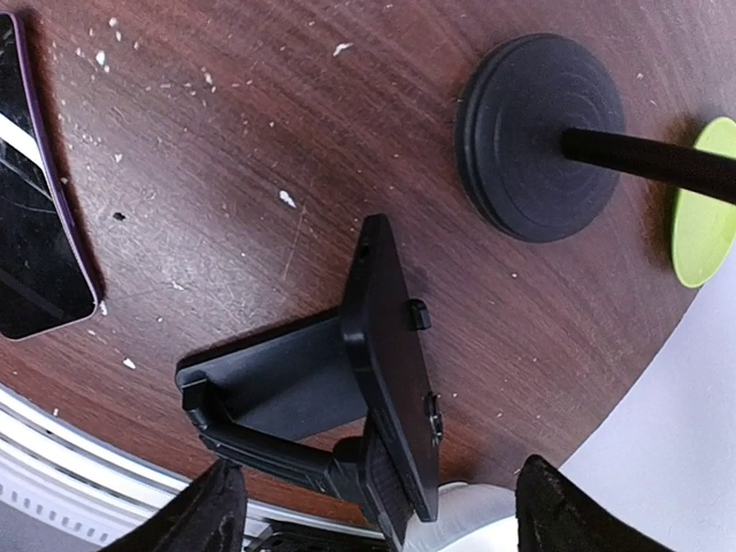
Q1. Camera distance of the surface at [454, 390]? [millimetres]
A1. 239 millimetres

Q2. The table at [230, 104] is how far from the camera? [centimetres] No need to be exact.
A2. 14 centimetres

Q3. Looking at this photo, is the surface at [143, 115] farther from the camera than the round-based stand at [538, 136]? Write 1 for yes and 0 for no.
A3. 0

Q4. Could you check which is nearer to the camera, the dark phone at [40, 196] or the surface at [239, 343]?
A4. The dark phone at [40, 196]

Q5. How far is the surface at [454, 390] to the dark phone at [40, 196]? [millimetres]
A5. 250 millimetres

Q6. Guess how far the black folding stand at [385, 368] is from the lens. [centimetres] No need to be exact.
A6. 12 centimetres

